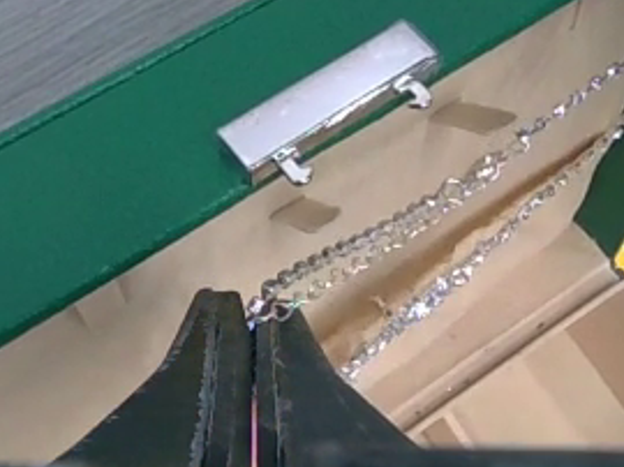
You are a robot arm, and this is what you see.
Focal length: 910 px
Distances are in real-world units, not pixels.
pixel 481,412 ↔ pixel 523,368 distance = 24 mm.
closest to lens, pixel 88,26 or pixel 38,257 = Pixel 38,257.
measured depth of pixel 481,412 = 337 mm.
